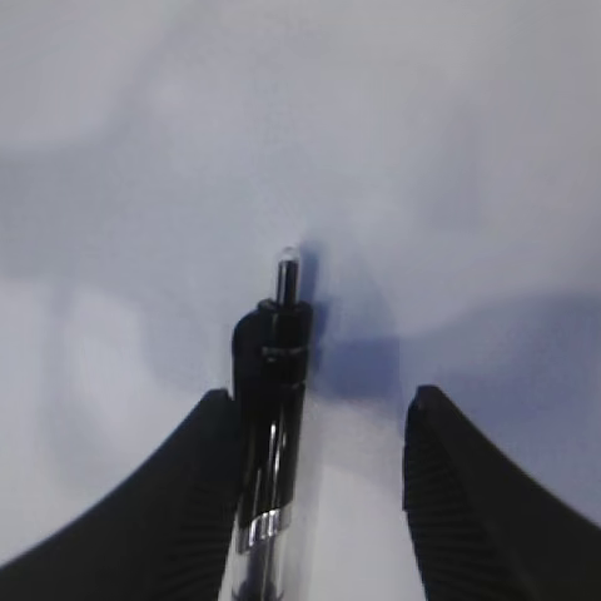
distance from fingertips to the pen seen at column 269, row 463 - 1.7 cm
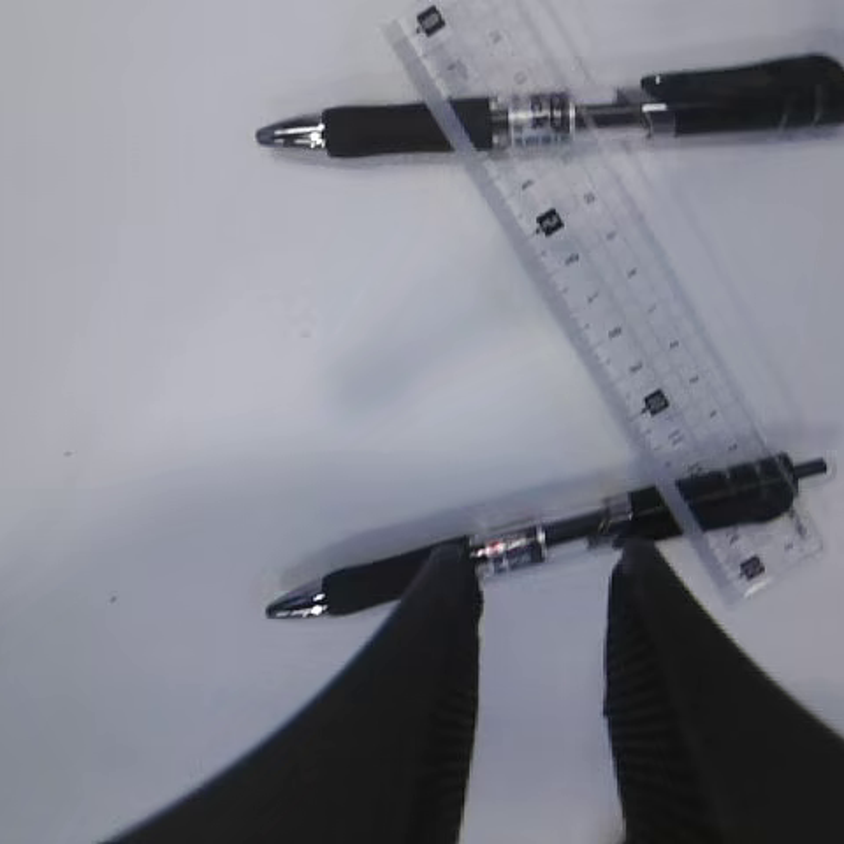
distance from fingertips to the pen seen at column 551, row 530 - 10.5 cm
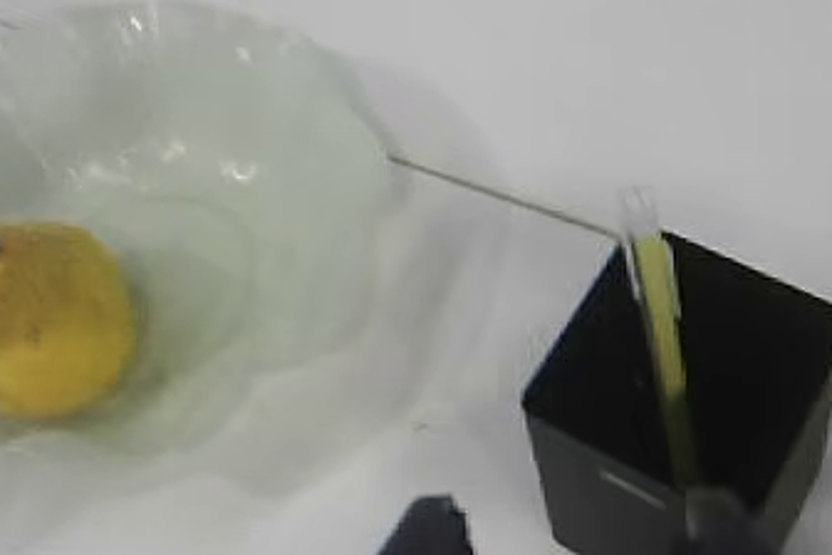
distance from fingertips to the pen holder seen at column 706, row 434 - 31.5 cm
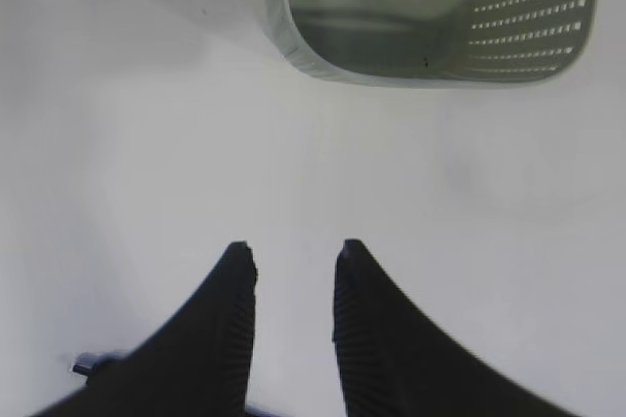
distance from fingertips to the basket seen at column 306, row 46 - 11.3 cm
